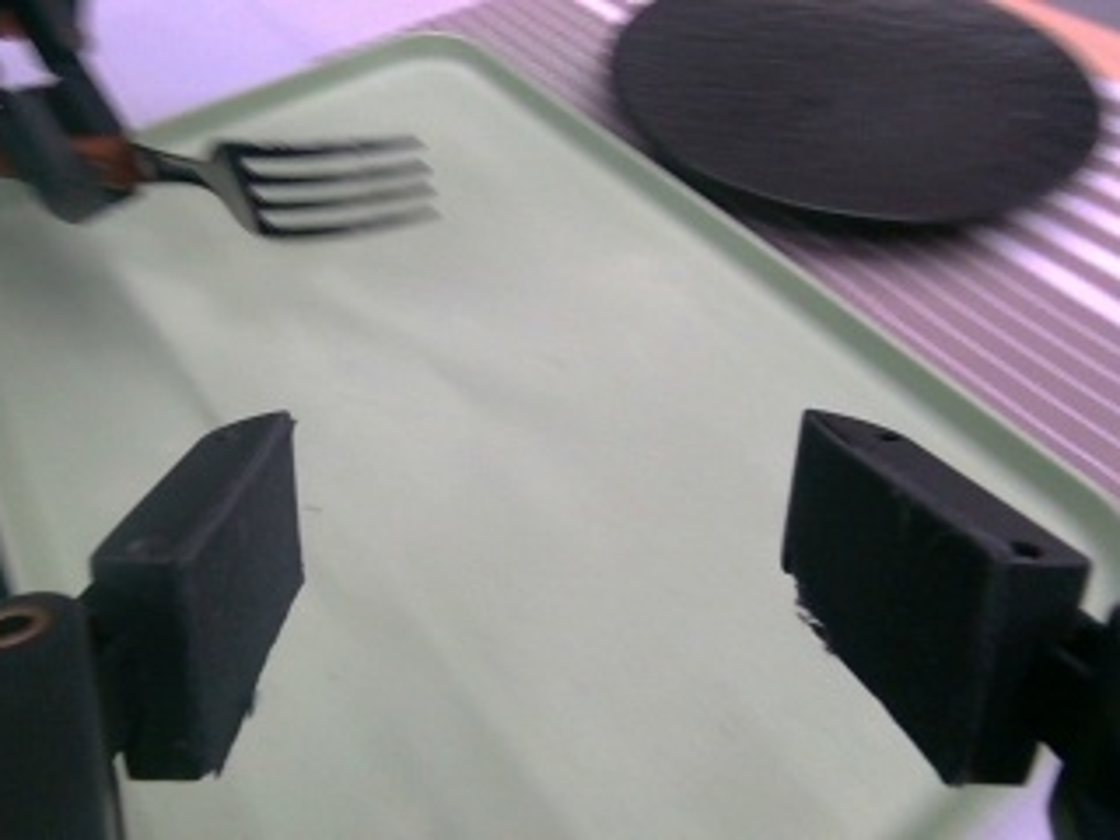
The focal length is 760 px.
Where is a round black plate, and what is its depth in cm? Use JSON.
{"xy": [866, 110], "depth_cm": 32.9}
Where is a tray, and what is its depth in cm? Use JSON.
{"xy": [544, 362], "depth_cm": 26.4}
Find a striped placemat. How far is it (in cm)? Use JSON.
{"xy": [1055, 306], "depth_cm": 27.2}
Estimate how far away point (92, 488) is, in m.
0.239
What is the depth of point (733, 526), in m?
0.223
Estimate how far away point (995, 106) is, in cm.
32.3
